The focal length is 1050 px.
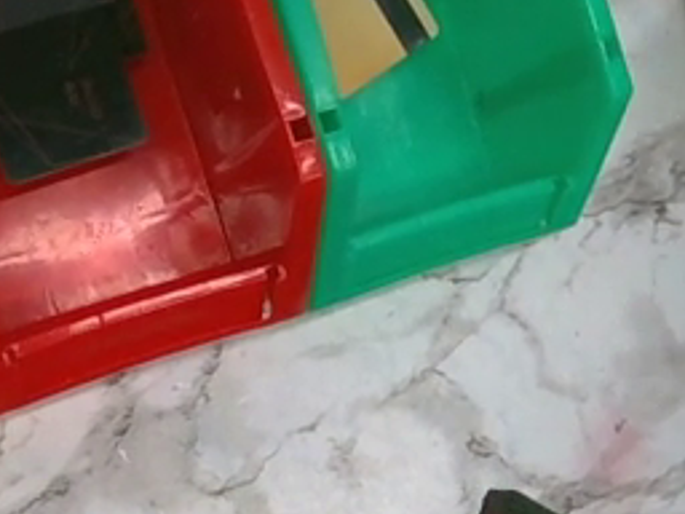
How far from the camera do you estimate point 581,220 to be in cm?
46.9

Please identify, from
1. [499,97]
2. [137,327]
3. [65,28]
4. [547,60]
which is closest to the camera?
[137,327]

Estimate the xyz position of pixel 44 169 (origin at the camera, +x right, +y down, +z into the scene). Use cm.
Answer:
(-10.3, -3.0, 35.6)

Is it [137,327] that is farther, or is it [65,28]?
[65,28]

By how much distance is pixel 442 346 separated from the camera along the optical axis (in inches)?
17.06

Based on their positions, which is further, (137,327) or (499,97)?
(499,97)

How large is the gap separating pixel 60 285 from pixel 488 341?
178 millimetres

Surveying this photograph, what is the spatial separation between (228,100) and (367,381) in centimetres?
12.7

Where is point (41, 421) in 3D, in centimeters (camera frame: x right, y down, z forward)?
(-10.8, 5.8, 36.2)

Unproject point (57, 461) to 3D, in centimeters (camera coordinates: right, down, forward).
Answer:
(-10.2, 7.3, 36.2)

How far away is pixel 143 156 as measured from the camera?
0.385 m

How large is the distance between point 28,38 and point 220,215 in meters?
0.092

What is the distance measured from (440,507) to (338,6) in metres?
0.198

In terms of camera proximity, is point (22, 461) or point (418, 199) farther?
point (418, 199)

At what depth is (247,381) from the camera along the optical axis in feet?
1.300

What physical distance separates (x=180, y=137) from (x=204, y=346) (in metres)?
0.078

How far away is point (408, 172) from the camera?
1.411 feet

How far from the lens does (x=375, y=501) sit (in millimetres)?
412

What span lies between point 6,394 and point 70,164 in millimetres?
86

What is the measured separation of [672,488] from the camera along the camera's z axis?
47.1cm

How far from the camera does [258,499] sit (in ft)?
1.284

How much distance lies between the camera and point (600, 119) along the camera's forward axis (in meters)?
0.390

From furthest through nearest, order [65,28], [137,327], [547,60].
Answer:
[547,60] → [65,28] → [137,327]
